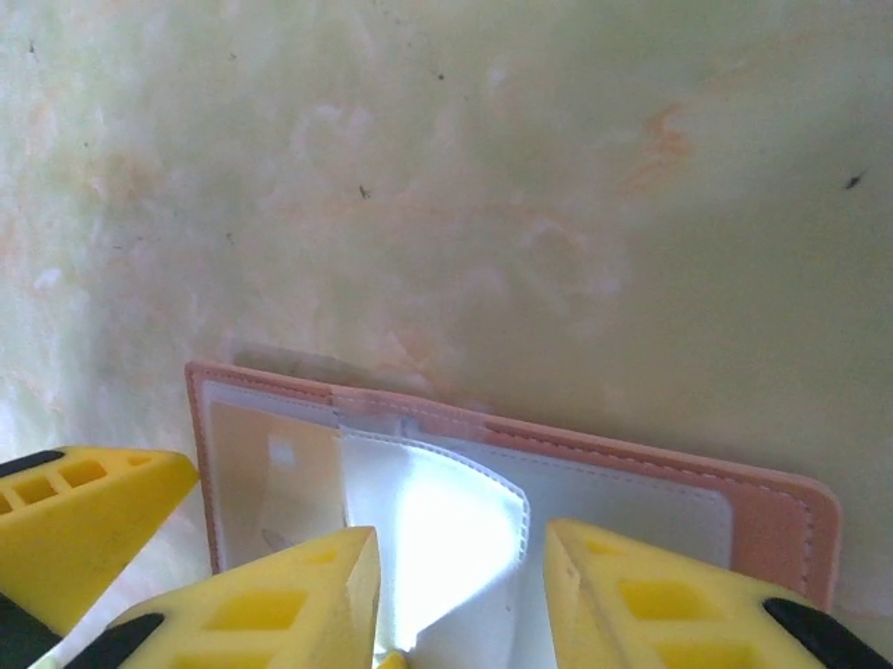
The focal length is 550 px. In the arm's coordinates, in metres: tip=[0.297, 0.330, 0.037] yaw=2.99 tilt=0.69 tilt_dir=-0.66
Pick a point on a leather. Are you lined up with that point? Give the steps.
Leather: pixel (786, 530)
Going straight down, the gripper lands at: (518, 505)
Offset right in the picture ≈ 0.046 m
Offset up in the picture ≈ 0.005 m (measured parallel to the ground, though from here the point appears below the landing spot)
Picture right, in the arm's axes = (cos(yaw), sin(yaw)) = (cos(2.99), sin(2.99)) = (-0.989, 0.151)
Picture up, in the arm's axes = (-sin(yaw), cos(yaw)) = (-0.151, -0.989)
Move = offset right × picture right + offset up × picture up = 0.046 × (-0.989, 0.151) + 0.005 × (-0.151, -0.989) = (-0.046, 0.002) m
Target = tip + move = (0.297, 0.330) + (-0.046, 0.002) = (0.251, 0.332) m
Distance to move = √((-0.046)² + 0.002²) = 0.046 m
Lined up (within 0.02 m)? 0.046 ≥ 0.02, so no
